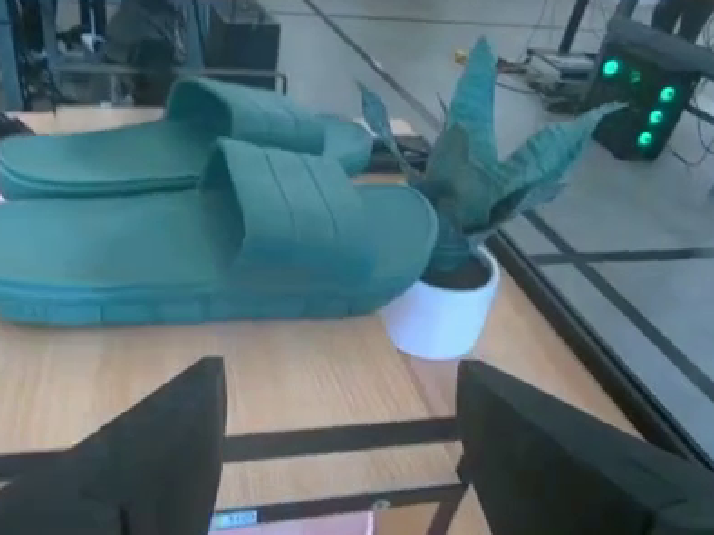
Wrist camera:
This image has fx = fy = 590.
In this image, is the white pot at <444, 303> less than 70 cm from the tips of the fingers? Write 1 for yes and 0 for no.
1
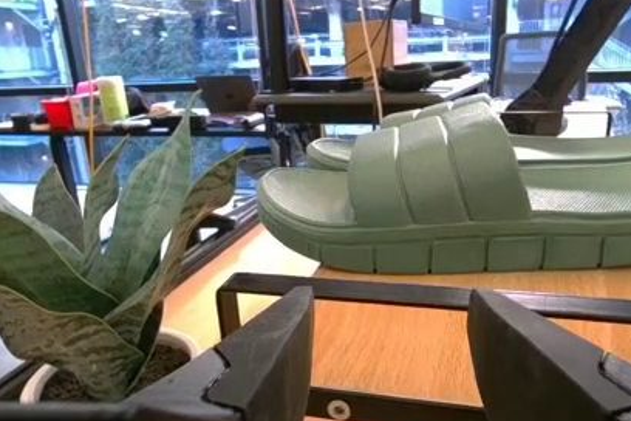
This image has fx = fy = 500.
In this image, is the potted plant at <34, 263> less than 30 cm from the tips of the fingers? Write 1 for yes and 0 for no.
1
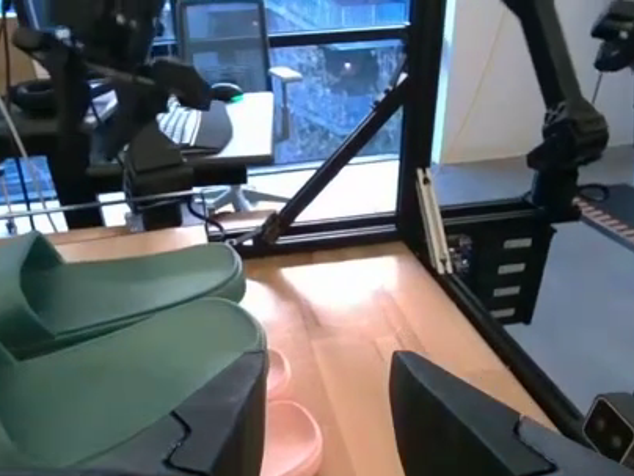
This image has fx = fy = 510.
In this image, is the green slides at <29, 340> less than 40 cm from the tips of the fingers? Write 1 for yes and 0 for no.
1
